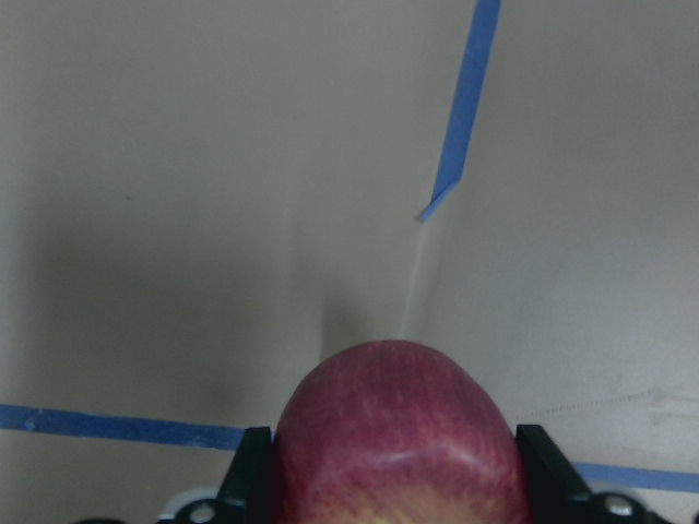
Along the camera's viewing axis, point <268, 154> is 184 mm out.
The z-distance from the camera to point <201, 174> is 182 mm.
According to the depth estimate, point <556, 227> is 205 mm from the camera.
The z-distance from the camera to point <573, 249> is 208 mm.
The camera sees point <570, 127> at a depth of 198 mm.
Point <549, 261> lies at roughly 207 mm from the camera.
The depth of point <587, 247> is 208 mm.
